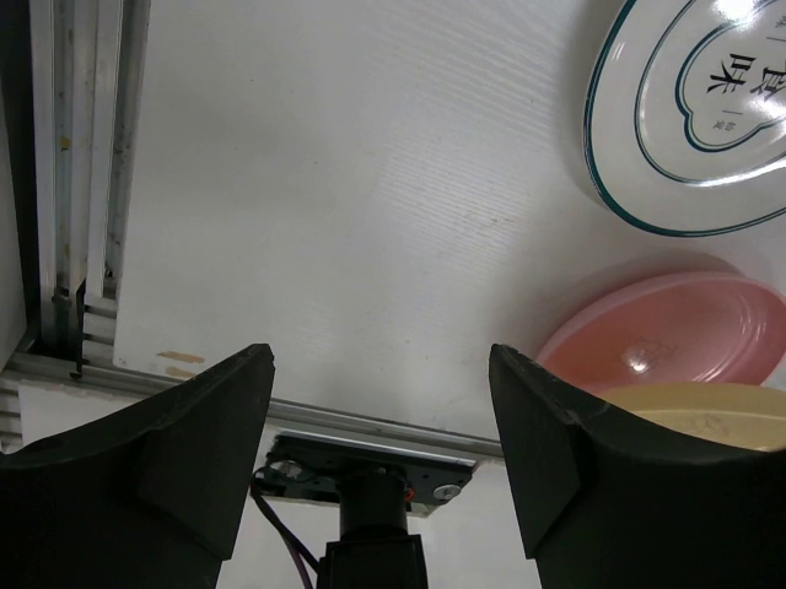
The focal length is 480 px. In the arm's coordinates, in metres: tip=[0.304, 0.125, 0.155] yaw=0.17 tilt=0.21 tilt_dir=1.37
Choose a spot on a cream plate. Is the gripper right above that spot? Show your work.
Cream plate: at (685, 111)
Going straight down, the gripper lands at: (364, 164)
Offset right in the picture ≈ 0.168 m
Offset up in the picture ≈ 0.026 m
Picture right, in the arm's axes = (cos(yaw), sin(yaw)) = (cos(0.17), sin(0.17)) = (0.986, 0.169)
Picture up, in the arm's axes = (-sin(yaw), cos(yaw)) = (-0.169, 0.986)
Move = offset right · picture right + offset up · picture up = 0.168 · (0.986, 0.169) + 0.026 · (-0.169, 0.986) = (0.161, 0.054) m
Target = tip + move = (0.304, 0.125) + (0.161, 0.054) = (0.465, 0.179) m
Length of the move = √(0.161² + 0.054²) = 0.170 m
Lined up (within 0.02 m)? 0.170 ≥ 0.02, so no
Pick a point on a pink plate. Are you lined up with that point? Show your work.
Pink plate: at (685, 325)
Going straight down, the gripper lands at: (364, 164)
Offset right in the picture ≈ 0.237 m
Offset up in the picture ≈ -0.139 m
Picture right, in the arm's axes = (cos(yaw), sin(yaw)) = (cos(0.17), sin(0.17)) = (0.986, 0.169)
Picture up, in the arm's axes = (-sin(yaw), cos(yaw)) = (-0.169, 0.986)
Move = offset right · picture right + offset up · picture up = 0.237 · (0.986, 0.169) + (-0.139) · (-0.169, 0.986) = (0.257, -0.097) m
Target = tip + move = (0.304, 0.125) + (0.257, -0.097) = (0.561, 0.028) m
Length of the move = √(0.257² + (-0.097)²) = 0.275 m
Lined up (within 0.02 m)? 0.275 ≥ 0.02, so no
